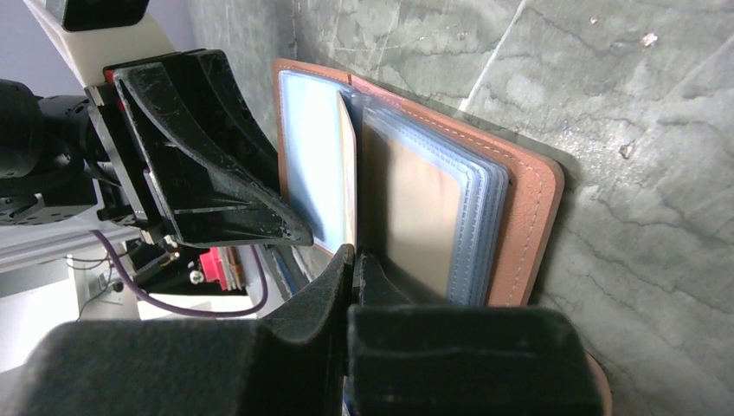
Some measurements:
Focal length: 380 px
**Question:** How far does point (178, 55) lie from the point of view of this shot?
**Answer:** Approximately 8 in.

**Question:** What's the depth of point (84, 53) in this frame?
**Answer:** Approximately 7 in.

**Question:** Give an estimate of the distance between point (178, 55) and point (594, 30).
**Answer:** Approximately 8 in.

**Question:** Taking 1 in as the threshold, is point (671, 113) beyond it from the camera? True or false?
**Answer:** True.

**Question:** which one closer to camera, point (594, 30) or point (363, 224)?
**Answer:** Point (594, 30).

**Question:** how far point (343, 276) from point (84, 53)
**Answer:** Approximately 7 in.

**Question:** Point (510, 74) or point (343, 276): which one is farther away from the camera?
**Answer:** Point (343, 276).

